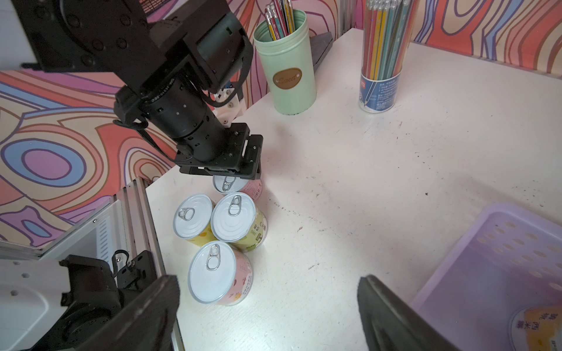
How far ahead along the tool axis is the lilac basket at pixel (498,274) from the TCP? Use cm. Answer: Roughly 9.6 centimetres.
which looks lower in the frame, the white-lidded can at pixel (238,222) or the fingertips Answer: The fingertips.
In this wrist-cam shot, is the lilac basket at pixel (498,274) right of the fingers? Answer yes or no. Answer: Yes.
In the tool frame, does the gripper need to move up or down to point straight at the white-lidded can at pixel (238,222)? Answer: Down.
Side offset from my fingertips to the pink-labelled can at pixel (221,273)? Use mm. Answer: 68 millimetres to the left.
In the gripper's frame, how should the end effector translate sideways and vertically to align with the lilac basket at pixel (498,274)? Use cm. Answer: 26.3 centimetres to the right; 11.1 centimetres down.
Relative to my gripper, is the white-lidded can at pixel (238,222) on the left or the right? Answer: Left.
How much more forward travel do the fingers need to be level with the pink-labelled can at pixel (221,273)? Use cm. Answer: Roughly 11.7 centimetres.
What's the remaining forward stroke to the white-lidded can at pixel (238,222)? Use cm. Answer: Roughly 17.2 centimetres.
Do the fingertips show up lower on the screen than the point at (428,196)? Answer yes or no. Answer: Yes.
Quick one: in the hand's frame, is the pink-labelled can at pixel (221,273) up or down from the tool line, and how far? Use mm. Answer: 140 millimetres down.
